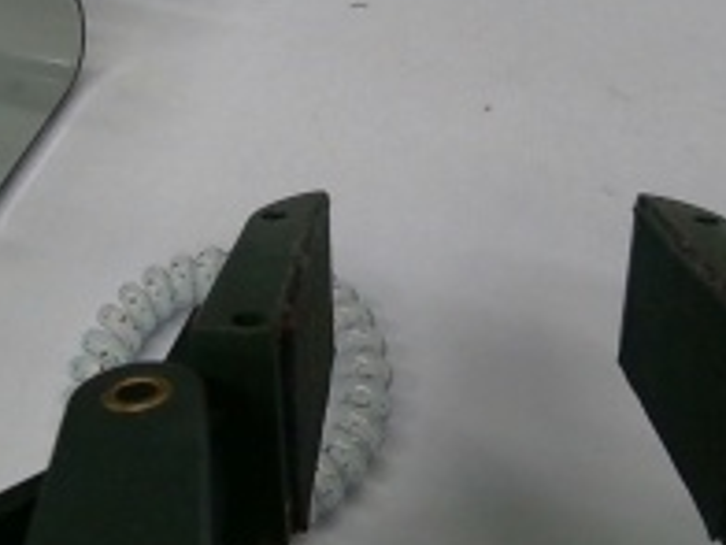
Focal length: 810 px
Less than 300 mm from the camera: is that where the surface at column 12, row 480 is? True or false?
True.

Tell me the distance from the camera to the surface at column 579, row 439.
I'd say 128 mm.

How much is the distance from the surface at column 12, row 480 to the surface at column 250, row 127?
Roughly 78 mm in a straight line.

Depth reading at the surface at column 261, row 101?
I'd say 170 mm.

